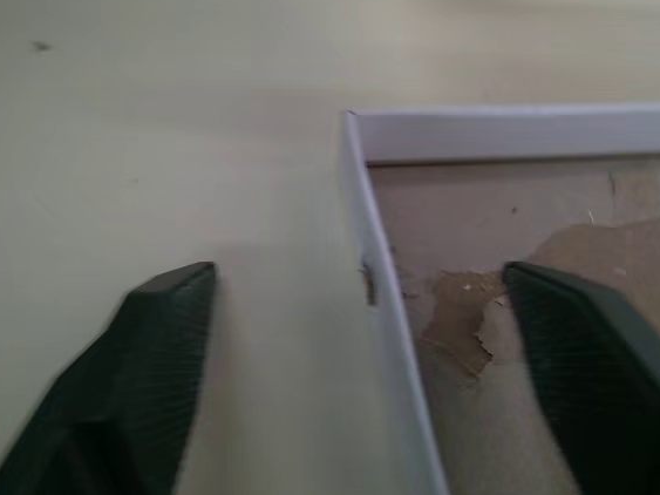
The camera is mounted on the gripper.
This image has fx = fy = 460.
(1) Is the point at (188, 391) more than 50 millimetres from where the picture was taken? Return a boolean.
Solution: True
(2) Depth check: is the point at (468, 262) in front of the point at (609, 336) from the camera's point of view? Return a boolean.
Solution: False
(3) Estimate the camera's range to the point at (256, 401). Tell me briefly.
Solution: About 93 millimetres.
(4) depth from camera for the point at (296, 446)
Answer in a sentence.
Solution: The camera is 90 millimetres from the point at (296, 446).
